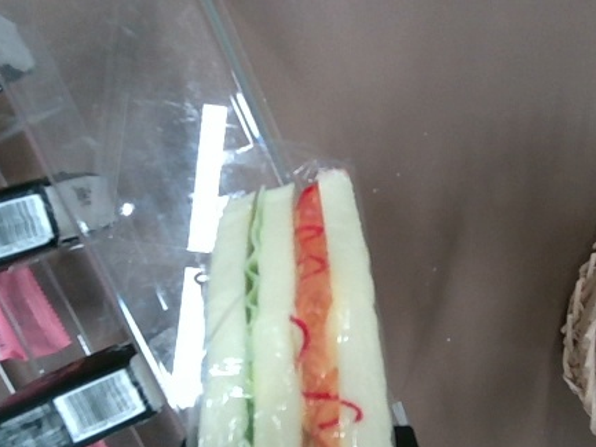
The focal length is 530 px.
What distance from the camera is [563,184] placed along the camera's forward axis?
0.327 m

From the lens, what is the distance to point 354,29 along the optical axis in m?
0.329

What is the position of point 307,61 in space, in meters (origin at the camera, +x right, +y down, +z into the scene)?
(0.007, -0.099, 0.332)

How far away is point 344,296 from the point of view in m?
0.136

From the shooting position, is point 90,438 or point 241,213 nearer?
point 241,213

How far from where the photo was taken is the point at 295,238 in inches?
5.90

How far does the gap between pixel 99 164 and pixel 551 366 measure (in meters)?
0.319

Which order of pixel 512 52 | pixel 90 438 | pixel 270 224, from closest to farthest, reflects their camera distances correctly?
1. pixel 270 224
2. pixel 90 438
3. pixel 512 52

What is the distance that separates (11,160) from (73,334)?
111mm

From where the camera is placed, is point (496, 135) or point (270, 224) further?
point (496, 135)

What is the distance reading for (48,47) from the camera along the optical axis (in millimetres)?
338

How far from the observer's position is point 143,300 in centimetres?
25.8

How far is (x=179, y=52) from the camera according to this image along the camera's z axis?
0.337 meters

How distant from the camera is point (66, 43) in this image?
33.7 cm

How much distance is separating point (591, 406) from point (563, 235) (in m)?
0.108

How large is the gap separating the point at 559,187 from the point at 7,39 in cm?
30.7

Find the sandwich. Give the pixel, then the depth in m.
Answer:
(293, 402), 0.121 m

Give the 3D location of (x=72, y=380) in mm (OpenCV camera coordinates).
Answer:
(-91, 64, 216)
